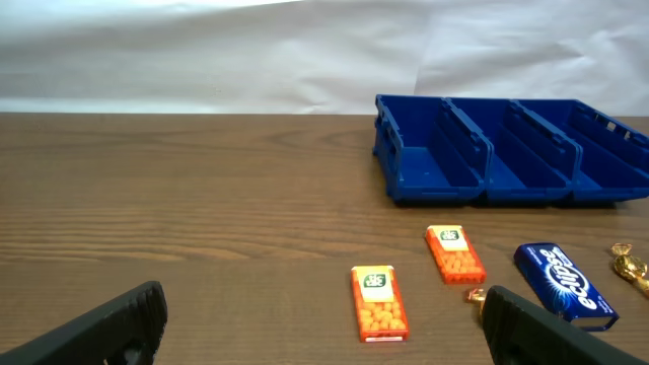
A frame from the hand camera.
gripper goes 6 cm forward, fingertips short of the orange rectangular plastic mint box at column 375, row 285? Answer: Yes
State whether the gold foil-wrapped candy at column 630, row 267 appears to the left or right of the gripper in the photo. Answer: Right
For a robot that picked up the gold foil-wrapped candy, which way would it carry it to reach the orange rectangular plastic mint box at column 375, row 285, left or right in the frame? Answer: Left
